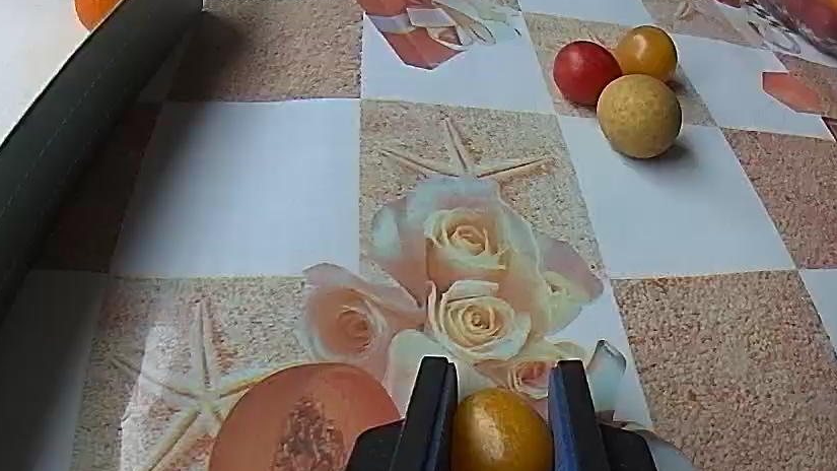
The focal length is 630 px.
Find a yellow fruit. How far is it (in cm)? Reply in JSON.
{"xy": [647, 54], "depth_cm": 21.2}
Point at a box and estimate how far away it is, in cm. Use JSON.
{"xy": [21, 176], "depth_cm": 11.4}
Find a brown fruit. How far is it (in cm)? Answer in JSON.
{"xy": [637, 115], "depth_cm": 18.0}
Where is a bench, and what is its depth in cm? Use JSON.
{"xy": [803, 196], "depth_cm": 20.3}
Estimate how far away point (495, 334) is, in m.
0.142
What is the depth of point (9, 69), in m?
0.160
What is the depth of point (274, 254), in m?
0.143
